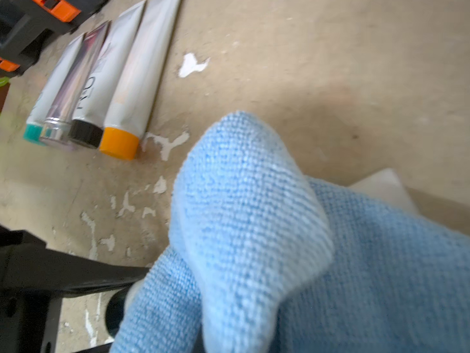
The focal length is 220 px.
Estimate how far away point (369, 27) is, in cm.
11.6
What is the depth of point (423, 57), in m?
0.101
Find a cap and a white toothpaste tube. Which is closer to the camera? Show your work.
Cap: pixel (120, 143), depth ≈ 18.0 cm
White toothpaste tube: pixel (37, 115), depth ≈ 28.0 cm
Compare the depths: 18.0 < 28.0
Closer to the camera: cap
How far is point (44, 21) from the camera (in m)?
0.313
